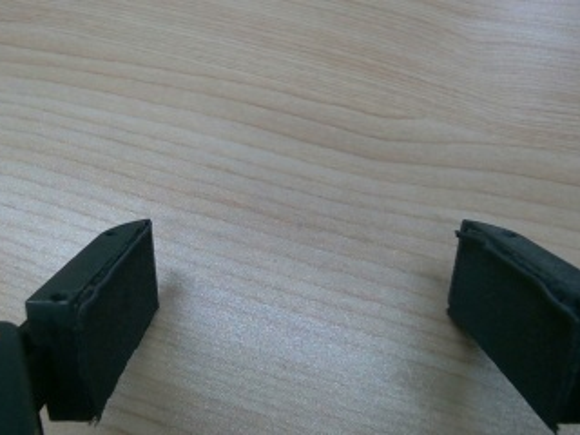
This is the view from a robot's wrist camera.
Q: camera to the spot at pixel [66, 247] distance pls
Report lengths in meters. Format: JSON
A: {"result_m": 0.107}
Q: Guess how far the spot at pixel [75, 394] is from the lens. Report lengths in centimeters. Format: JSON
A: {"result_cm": 5.8}
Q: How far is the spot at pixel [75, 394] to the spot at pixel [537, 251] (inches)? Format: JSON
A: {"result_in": 3.3}
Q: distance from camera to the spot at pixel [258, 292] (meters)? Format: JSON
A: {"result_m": 0.104}
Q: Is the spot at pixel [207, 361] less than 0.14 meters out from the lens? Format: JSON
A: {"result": true}
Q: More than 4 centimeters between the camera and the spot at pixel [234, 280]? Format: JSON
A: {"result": true}
